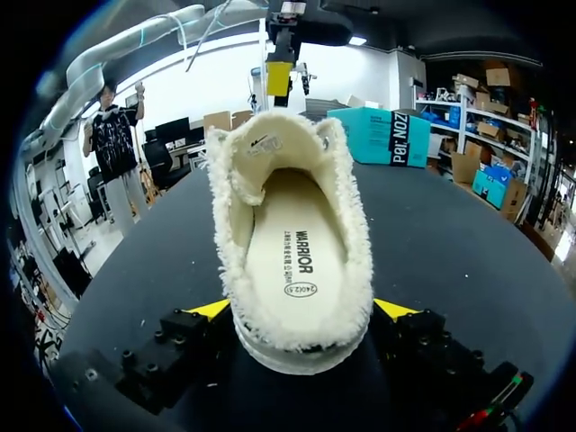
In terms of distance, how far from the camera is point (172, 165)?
6.436 feet

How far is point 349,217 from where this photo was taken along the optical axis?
0.287 ft

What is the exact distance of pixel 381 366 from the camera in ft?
0.247

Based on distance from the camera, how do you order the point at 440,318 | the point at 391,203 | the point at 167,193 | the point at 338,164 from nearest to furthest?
the point at 440,318, the point at 338,164, the point at 391,203, the point at 167,193

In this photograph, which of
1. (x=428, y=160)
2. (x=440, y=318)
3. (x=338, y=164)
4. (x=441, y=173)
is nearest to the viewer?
(x=440, y=318)

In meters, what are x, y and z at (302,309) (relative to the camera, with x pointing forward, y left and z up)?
(0.073, -0.001, -0.033)

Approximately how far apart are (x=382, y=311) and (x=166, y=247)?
0.216 metres

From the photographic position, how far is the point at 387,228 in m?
0.192

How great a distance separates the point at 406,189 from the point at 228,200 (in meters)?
0.306

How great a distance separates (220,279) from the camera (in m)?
0.138

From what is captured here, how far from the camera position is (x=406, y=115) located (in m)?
0.361

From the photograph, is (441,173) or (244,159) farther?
(441,173)

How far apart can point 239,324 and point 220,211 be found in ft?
0.190

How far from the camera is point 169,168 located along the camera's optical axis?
1.901m

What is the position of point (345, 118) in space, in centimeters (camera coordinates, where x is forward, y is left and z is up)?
(47.2, -13.0, 32.5)

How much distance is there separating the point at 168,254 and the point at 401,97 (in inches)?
162.56

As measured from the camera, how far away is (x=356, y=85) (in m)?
2.611

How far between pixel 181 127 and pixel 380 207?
300.8 centimetres

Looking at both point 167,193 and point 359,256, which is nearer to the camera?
point 359,256

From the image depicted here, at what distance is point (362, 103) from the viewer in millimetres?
2713

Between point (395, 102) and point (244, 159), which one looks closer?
point (244, 159)

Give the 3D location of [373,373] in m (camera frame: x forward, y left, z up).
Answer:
(0.074, -0.039, -0.077)

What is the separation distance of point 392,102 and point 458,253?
397.5 centimetres
